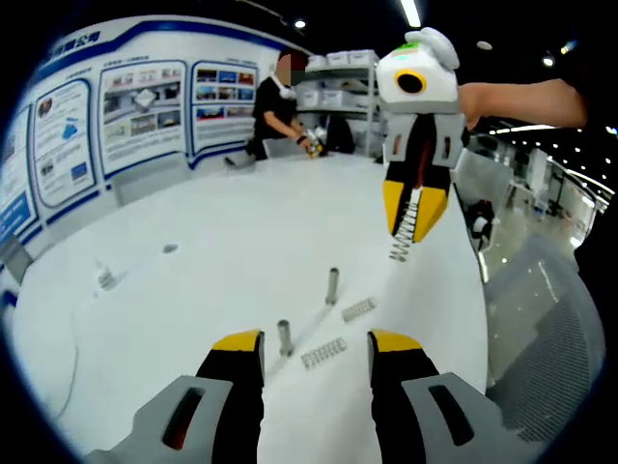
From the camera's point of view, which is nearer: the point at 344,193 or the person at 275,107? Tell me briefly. Should be the point at 344,193.
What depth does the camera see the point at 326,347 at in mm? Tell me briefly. That's 209 mm.
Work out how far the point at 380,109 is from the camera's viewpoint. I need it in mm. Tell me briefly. I'd estimate 2481 mm.
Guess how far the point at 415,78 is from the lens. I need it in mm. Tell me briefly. Approximately 112 mm.
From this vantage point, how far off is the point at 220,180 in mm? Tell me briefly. I'd estimate 840 mm.
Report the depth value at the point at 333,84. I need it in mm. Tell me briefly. About 3017 mm from the camera.
